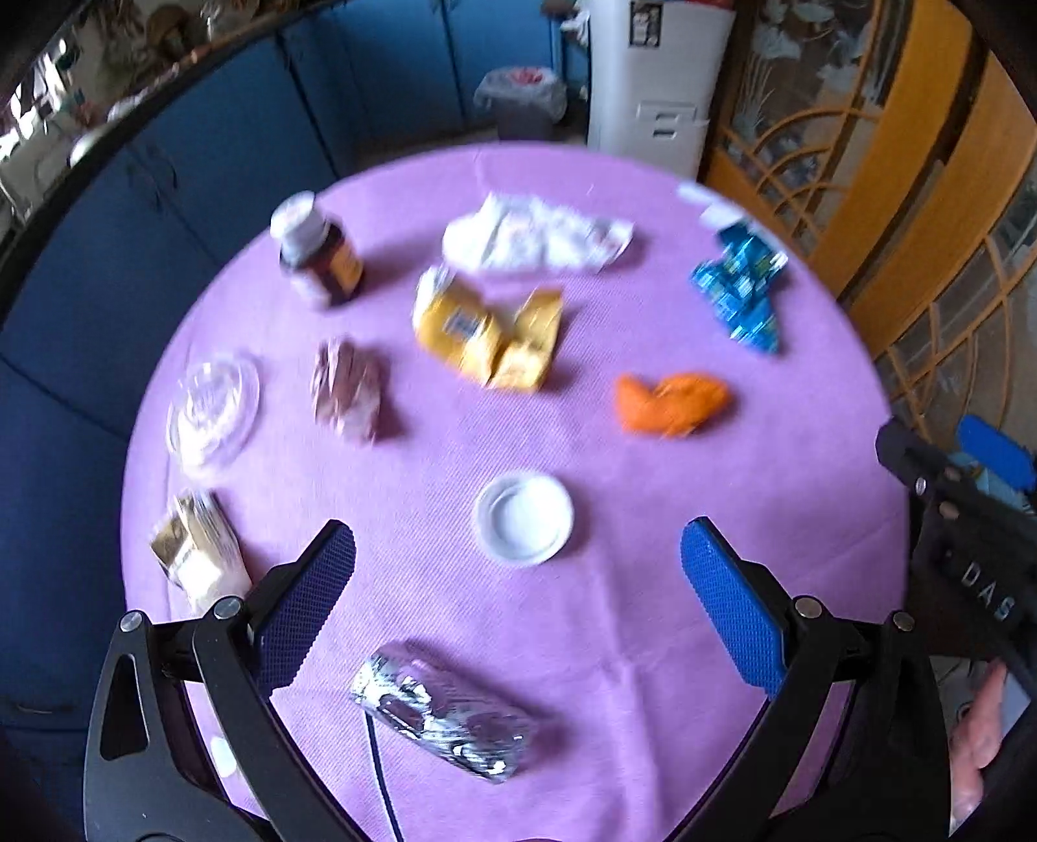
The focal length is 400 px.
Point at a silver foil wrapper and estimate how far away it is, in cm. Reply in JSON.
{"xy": [446, 716], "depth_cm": 12.1}
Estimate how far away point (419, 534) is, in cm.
17.2
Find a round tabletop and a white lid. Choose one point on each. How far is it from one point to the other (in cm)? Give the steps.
Round tabletop: at (648, 615), depth ≈ 14.9 cm
White lid: at (524, 517), depth ≈ 17.1 cm
Gap across the image ≈ 6.7 cm
Depth gap = 17.1 - 14.9 = 2.2 cm
Total distance = √(gap across the image² + depth gap²) = √(6.7² + 2.2²) = 7.1 cm
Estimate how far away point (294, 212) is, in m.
0.175
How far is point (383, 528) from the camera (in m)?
0.174
